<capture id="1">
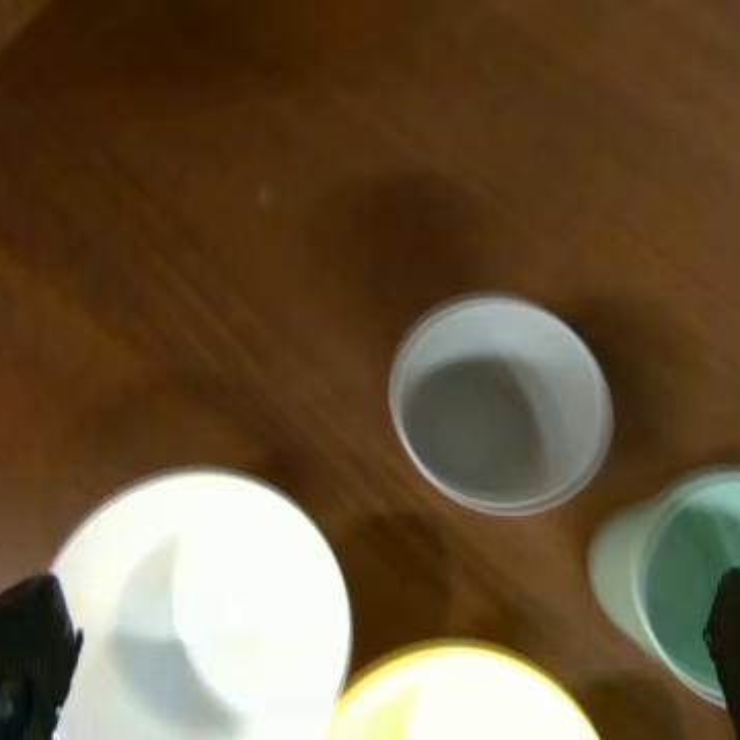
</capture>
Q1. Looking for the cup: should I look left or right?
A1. right

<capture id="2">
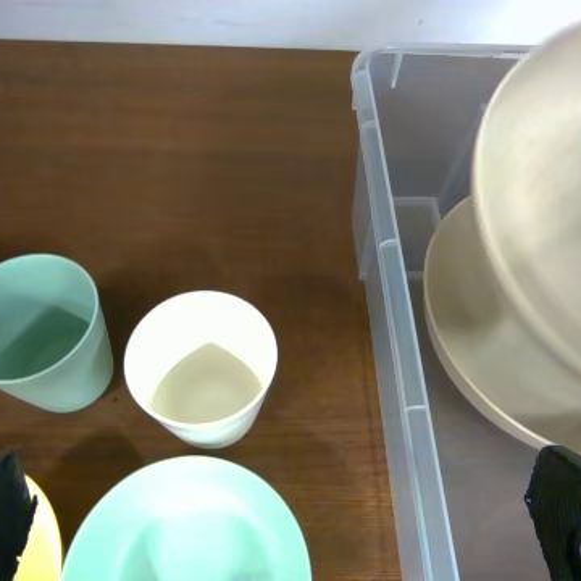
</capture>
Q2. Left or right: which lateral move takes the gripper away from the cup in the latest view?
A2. right

